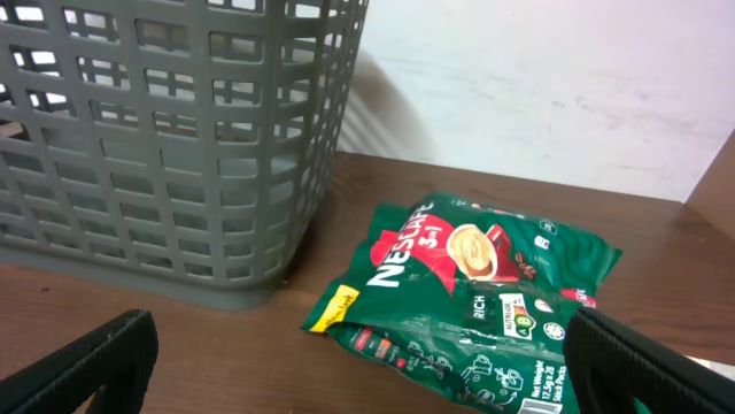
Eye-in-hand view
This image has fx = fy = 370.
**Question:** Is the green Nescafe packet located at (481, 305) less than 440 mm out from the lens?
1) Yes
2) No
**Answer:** 1) Yes

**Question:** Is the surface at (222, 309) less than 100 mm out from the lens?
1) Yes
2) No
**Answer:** 2) No

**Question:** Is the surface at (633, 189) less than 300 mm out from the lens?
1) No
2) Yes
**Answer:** 1) No

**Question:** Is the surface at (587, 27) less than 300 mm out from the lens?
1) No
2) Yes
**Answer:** 1) No

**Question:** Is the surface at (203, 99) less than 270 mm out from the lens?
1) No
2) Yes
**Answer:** 2) Yes

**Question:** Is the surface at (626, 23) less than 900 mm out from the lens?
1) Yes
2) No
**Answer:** 1) Yes

